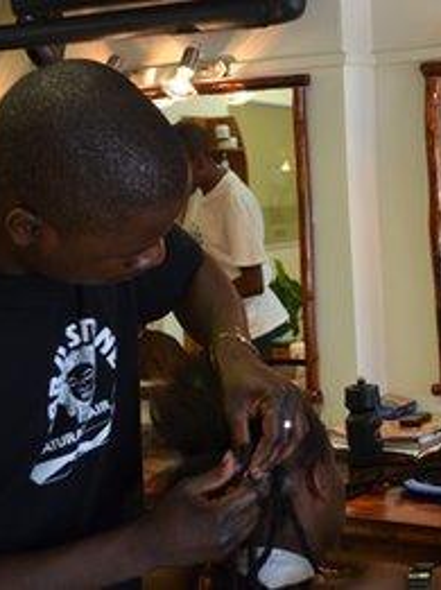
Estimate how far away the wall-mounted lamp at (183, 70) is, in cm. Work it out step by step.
Opposite edges: (198, 48), (168, 98)
Real size ≈ 13.6 cm
Apparent size = √((198 − 168)² + (98 − 48)²) = 58 px
Focal length ≈ 1130 px
Depth = focal length × real size ÷ apparent size = 1130 × 13.6 ÷ 58 = 265.0 cm
